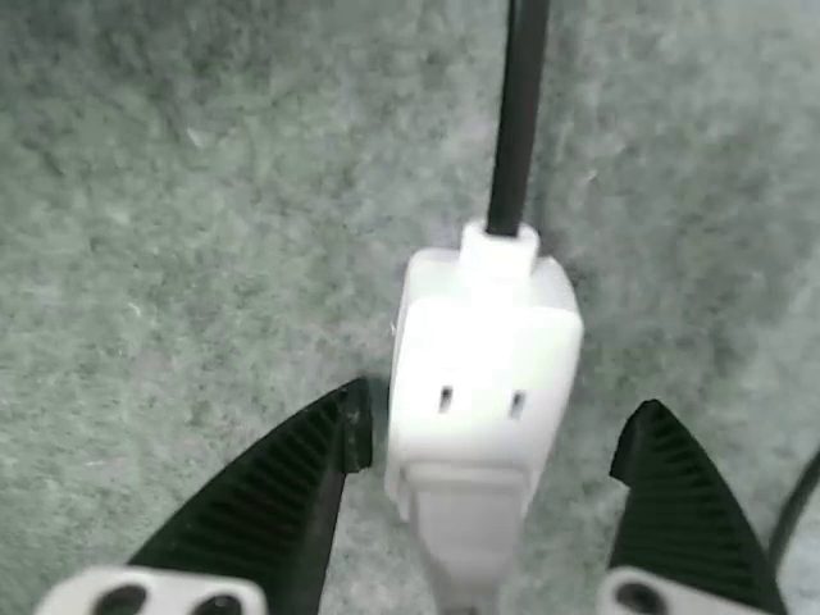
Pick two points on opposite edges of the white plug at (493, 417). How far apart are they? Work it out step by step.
True size ≈ 3.0 cm
Endpoints: (390, 400), (557, 429)
Apparent size = √((557 − 390)² + (429 − 400)²) = 169 px
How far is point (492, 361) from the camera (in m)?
0.096
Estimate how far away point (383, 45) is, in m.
0.097
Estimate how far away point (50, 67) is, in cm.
9.8
